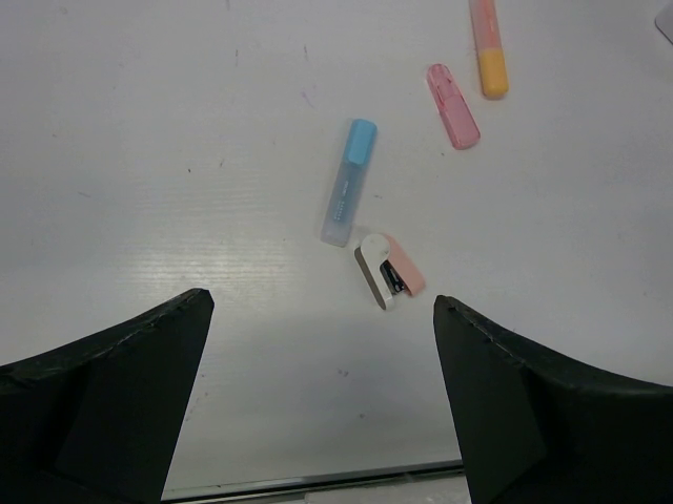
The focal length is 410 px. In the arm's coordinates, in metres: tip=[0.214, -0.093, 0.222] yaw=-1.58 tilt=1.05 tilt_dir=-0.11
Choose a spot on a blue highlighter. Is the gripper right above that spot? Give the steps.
Blue highlighter: at (347, 191)
Spot straight below the gripper: (290, 312)
Error right in the image ≈ 0.046 m
Error up in the image ≈ 0.105 m
Image right, in the arm's axes = (cos(yaw), sin(yaw)) = (cos(-1.58), sin(-1.58)) = (-0.009, -1.000)
Image up, in the arm's axes = (-sin(yaw), cos(yaw)) = (1.000, -0.009)
Move = error right · image right + error up · image up = 0.046 · (-0.009, -1.000) + 0.105 · (1.000, -0.009) = (0.105, -0.047) m
Target = tip + move = (0.214, -0.093) + (0.105, -0.047) = (0.319, -0.140) m
Distance to move = √(0.105² + (-0.047)²) = 0.115 m
Lined up (within 0.02 m)? 0.115 ≥ 0.02, so no
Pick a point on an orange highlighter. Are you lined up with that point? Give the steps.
Orange highlighter: at (485, 21)
Spot straight below the gripper: (290, 312)
Error right in the image ≈ 0.181 m
Error up in the image ≈ 0.284 m
Image right, in the arm's axes = (cos(yaw), sin(yaw)) = (cos(-1.58), sin(-1.58)) = (-0.009, -1.000)
Image up, in the arm's axes = (-sin(yaw), cos(yaw)) = (1.000, -0.009)
Move = error right · image right + error up · image up = 0.181 · (-0.009, -1.000) + 0.284 · (1.000, -0.009) = (0.282, -0.184) m
Target = tip + move = (0.214, -0.093) + (0.282, -0.184) = (0.496, -0.277) m
Distance to move = √(0.282² + (-0.184)²) = 0.337 m
Lined up (within 0.02 m)? 0.337 ≥ 0.02, so no
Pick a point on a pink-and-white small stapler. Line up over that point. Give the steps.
Pink-and-white small stapler: at (391, 273)
Spot straight below the gripper: (290, 312)
Error right in the image ≈ 0.083 m
Error up in the image ≈ 0.033 m
Image right, in the arm's axes = (cos(yaw), sin(yaw)) = (cos(-1.58), sin(-1.58)) = (-0.009, -1.000)
Image up, in the arm's axes = (-sin(yaw), cos(yaw)) = (1.000, -0.009)
Move = error right · image right + error up · image up = 0.083 · (-0.009, -1.000) + 0.033 · (1.000, -0.009) = (0.032, -0.083) m
Target = tip + move = (0.214, -0.093) + (0.032, -0.083) = (0.246, -0.176) m
Distance to move = √(0.032² + (-0.083)²) = 0.089 m
Lined up before the move (within 0.02 m)? 0.089 ≥ 0.02, so no
